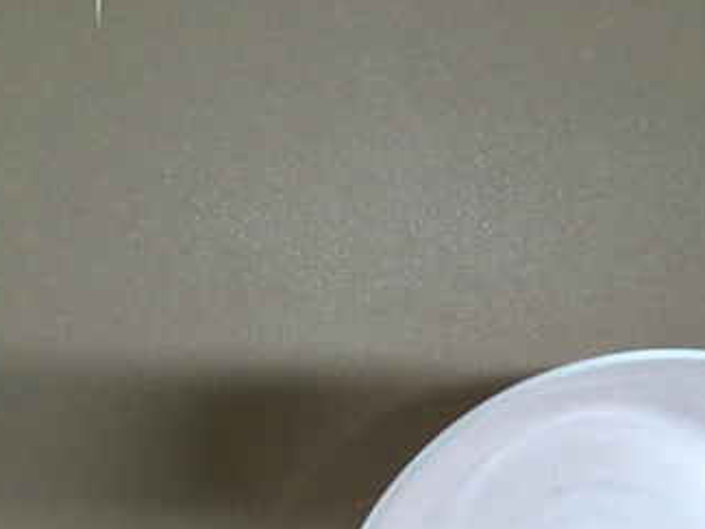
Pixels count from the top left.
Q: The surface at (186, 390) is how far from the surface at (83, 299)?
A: Around 29 mm.
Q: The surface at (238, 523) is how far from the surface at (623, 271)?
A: Around 100 mm.
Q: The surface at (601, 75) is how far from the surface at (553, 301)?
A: Around 50 mm.
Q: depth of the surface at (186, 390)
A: 181 mm from the camera.
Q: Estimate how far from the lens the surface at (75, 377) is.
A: It's roughly 181 mm from the lens.
